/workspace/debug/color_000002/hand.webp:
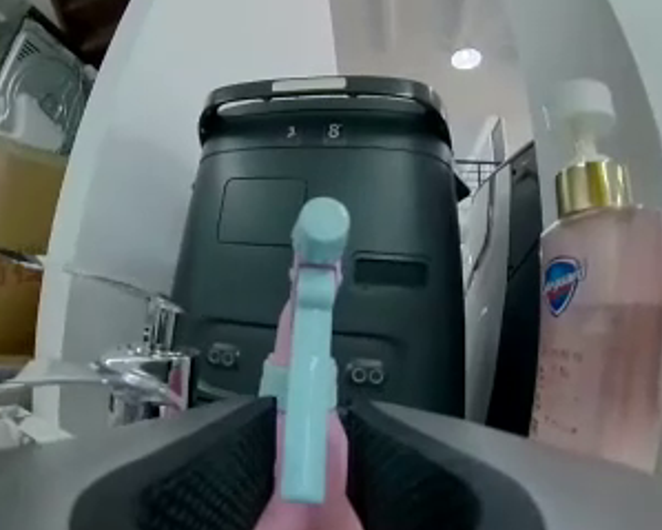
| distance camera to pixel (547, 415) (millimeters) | 141 |
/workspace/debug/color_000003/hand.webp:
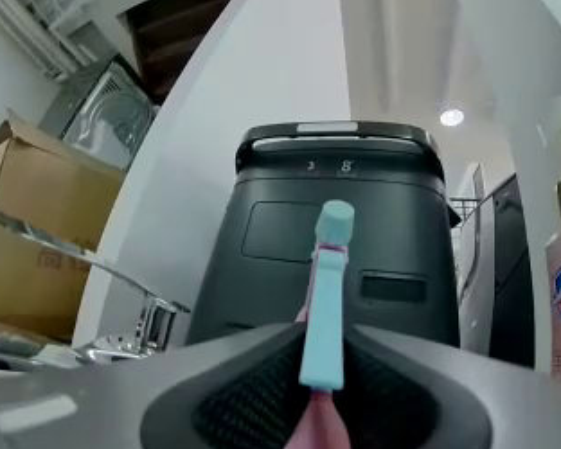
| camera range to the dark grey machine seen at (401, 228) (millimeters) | 473 |
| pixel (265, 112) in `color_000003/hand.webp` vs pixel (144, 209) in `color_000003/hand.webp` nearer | pixel (144, 209) in `color_000003/hand.webp` |
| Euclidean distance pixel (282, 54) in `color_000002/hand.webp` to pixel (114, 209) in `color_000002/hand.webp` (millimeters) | 1293 |
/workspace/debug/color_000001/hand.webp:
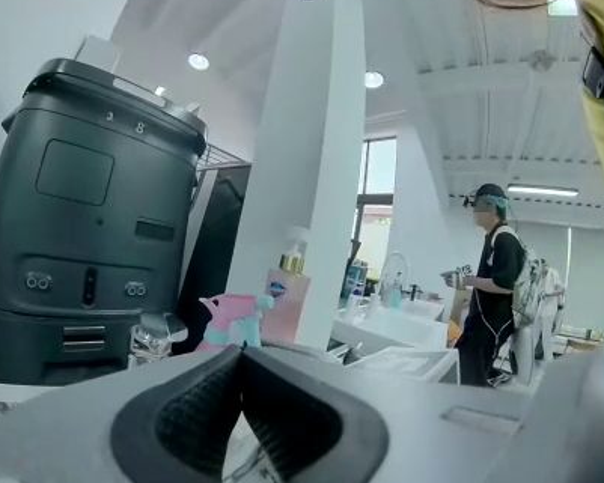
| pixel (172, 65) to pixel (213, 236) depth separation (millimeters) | 3203 |
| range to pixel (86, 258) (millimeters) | 349 |
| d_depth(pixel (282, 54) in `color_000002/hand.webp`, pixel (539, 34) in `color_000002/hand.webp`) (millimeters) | 1109 |
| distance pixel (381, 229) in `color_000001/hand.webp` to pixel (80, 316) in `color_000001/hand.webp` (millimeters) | 6019 |
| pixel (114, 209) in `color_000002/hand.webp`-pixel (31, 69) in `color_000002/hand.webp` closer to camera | pixel (114, 209) in `color_000002/hand.webp` |
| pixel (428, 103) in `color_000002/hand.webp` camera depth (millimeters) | 524 |
